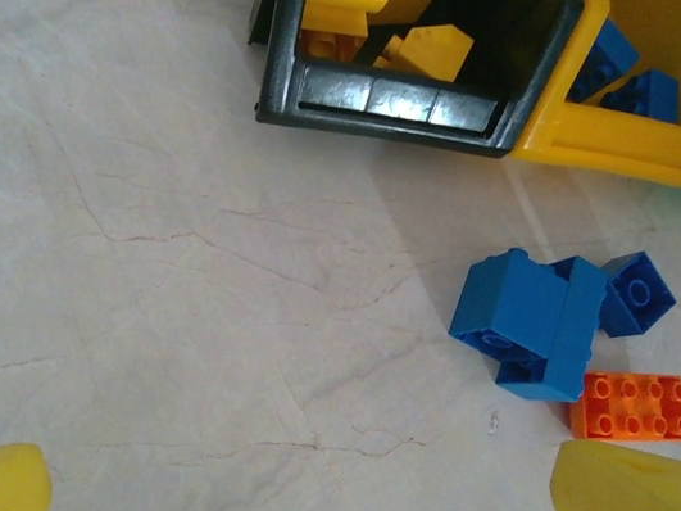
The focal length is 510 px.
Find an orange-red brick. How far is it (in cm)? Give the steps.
Position in the image: (629, 405)
Edge pixels: (629, 439), (633, 373)
Size in the image = √((633 - 629)² + (439 - 373)²) = 66 px
Actual size ≈ 3.2 cm
Distance = focal length · actual size / size in the image = 510 · 3.2 / 66 = 24.7 cm
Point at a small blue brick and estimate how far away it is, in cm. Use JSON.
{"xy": [639, 294], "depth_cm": 25.3}
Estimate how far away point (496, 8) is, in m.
0.22
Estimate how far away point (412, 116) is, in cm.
21.5
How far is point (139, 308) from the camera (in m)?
0.20
